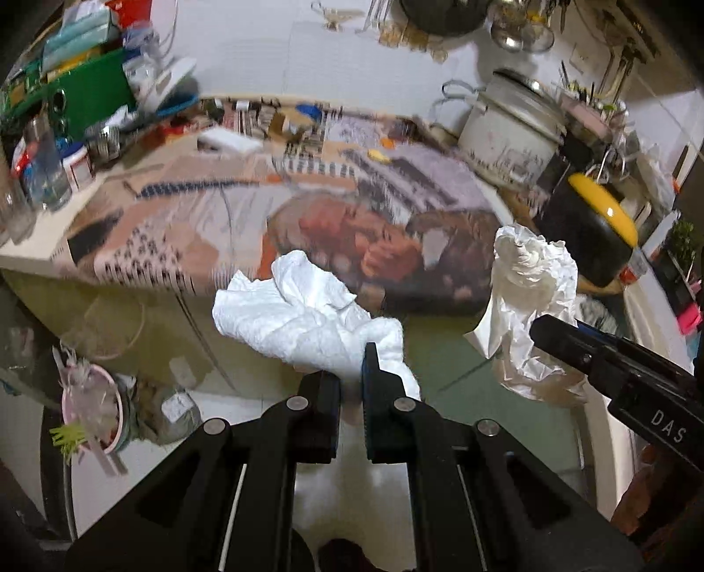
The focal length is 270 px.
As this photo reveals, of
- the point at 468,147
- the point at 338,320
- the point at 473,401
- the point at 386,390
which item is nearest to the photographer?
the point at 386,390

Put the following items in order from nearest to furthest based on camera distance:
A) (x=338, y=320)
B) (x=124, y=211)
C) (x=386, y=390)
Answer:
(x=386, y=390) → (x=338, y=320) → (x=124, y=211)

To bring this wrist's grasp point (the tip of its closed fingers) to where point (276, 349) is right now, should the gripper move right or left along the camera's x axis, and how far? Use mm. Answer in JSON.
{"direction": "left", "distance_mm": 32}

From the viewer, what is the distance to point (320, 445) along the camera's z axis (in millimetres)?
67

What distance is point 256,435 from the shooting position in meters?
0.06

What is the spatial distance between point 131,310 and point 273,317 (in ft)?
1.26

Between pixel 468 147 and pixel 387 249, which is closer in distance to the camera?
pixel 387 249

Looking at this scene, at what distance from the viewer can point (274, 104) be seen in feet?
1.81

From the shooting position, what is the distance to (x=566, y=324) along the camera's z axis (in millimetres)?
99

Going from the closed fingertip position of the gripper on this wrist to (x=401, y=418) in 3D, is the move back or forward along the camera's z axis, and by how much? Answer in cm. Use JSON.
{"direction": "back", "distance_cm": 5.7}

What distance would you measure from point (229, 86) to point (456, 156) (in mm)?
606

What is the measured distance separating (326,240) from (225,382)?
0.57 meters

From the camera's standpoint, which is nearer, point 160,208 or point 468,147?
point 160,208

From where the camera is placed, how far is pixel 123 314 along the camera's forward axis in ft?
1.11

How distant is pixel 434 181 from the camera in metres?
0.48

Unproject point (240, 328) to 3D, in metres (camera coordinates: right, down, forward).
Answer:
(-0.050, 0.020, 0.112)

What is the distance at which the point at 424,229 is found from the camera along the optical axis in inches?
14.77

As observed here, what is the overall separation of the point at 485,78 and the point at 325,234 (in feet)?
2.16

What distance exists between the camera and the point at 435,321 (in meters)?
0.40

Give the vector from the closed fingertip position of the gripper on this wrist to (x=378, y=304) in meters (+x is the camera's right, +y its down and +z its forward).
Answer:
(0.029, -0.012, 0.174)

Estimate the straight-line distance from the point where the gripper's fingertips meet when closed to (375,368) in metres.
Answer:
0.04

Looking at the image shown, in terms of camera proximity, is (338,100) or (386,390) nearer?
(386,390)

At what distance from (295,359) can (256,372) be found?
542mm

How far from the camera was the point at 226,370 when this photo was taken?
572mm

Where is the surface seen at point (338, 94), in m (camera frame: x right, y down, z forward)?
(-0.035, -0.480, 0.563)

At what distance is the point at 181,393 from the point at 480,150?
1.12 metres

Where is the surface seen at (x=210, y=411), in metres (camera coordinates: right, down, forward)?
(-0.491, 0.439, 0.770)
